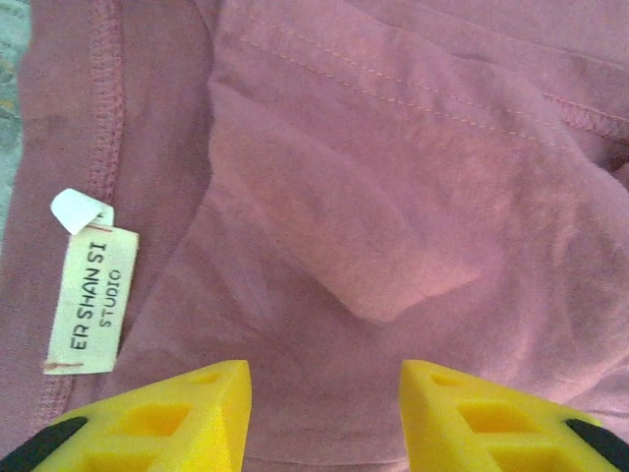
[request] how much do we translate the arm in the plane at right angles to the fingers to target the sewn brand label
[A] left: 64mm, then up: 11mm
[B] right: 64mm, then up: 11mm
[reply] A
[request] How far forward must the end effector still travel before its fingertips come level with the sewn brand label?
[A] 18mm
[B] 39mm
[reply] A
